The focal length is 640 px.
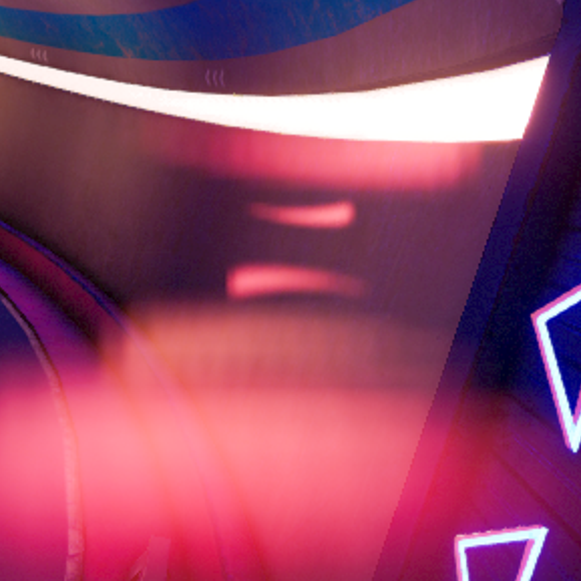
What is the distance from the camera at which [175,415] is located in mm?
13917

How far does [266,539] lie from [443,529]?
5.96m

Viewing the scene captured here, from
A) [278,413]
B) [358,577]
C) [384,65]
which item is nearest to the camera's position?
[358,577]

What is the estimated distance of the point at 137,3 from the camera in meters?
18.6

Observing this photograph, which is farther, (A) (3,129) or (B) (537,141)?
(A) (3,129)

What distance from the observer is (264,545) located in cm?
964

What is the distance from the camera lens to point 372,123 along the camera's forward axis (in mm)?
10538

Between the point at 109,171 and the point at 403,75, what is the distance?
17.3 m

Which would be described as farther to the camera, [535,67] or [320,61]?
[320,61]

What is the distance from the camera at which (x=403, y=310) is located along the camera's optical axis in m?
7.37

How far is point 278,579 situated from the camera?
887 centimetres

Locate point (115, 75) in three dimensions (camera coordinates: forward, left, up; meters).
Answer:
(23.19, 6.42, 7.97)

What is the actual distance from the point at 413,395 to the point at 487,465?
258 centimetres

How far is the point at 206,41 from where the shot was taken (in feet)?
54.8

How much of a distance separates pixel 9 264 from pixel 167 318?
1278 cm

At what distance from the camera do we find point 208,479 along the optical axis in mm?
11564

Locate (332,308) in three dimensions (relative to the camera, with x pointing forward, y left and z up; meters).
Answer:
(9.38, -0.62, -0.23)

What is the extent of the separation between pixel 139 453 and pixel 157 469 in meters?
0.70

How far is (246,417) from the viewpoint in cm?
1188

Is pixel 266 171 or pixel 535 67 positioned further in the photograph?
pixel 266 171

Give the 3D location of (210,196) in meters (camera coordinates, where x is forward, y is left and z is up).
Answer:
(16.75, 2.10, 2.53)

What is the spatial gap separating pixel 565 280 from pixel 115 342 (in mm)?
16817

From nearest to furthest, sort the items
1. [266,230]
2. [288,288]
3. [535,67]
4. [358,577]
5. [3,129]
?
[535,67]
[358,577]
[288,288]
[266,230]
[3,129]
